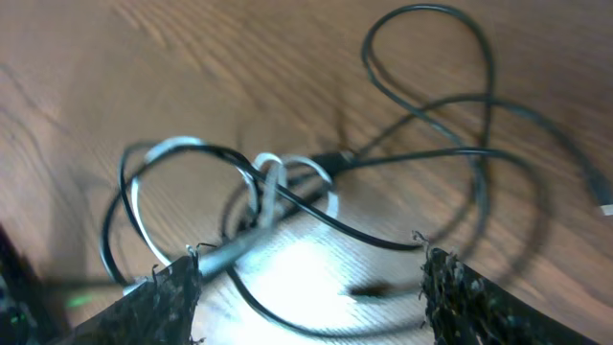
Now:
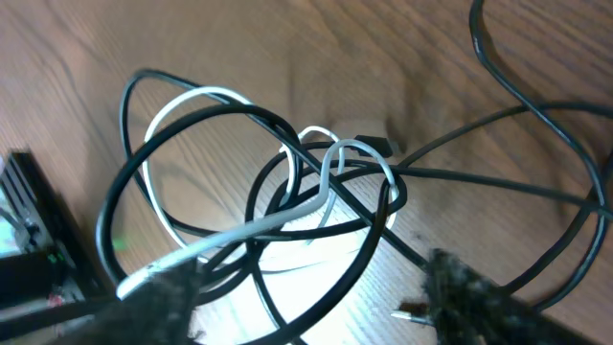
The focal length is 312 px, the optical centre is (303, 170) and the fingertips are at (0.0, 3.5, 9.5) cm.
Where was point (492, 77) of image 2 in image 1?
[386, 95]
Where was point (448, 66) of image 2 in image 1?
[354, 96]
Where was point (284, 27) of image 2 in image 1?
[213, 93]
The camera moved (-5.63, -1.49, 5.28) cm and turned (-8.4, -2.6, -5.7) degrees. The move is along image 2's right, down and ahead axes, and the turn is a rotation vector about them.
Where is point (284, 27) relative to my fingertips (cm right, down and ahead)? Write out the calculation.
In image 1: (213, 93)
Lens distortion: small
Without the rotation = (213, 93) rotated by (8.4, 2.6, 5.7) degrees = (235, 35)
Disparity in x = 235 − 284 = -49 px
Pixels from centre = 235 − 303 = -68 px
Depth = (focal length × move right − pixels from centre × move ahead) / disparity = (312 × (-5.63) − (-68) × 5.28) / (-49) = (-1756.56 − (-359.04)) / (-49) = -1397.52 / (-49) = 28.5 cm
Right of the camera ≈ -1.7 cm
Down from the camera ≈ -13.3 cm
Offset = (right, down, depth) − fingertips = (-1.7, -13.3, 28.5) − (0.0, 3.5, 9.5) = (-1.7, -16.8, 19.0) cm
Would closing now pinch that exact spot? no
